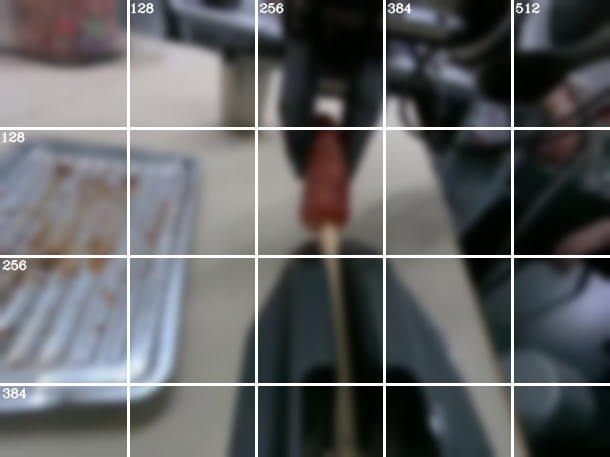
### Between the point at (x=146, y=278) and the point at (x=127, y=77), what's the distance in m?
Approx. 0.392 m.

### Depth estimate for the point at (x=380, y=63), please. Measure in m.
Approx. 0.159 m.

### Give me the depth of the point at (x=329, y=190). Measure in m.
Approx. 0.111 m.

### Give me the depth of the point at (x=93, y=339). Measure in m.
Approx. 0.177 m.

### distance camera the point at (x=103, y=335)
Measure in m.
Approx. 0.179 m.

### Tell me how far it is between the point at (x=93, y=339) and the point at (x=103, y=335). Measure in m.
Approx. 0.004 m.

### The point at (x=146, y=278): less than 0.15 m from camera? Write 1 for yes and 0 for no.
0

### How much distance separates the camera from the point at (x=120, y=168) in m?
Approx. 0.300 m.

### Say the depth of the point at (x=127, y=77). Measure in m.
Approx. 0.494 m.

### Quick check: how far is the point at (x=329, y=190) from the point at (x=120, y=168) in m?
Approx. 0.246 m.

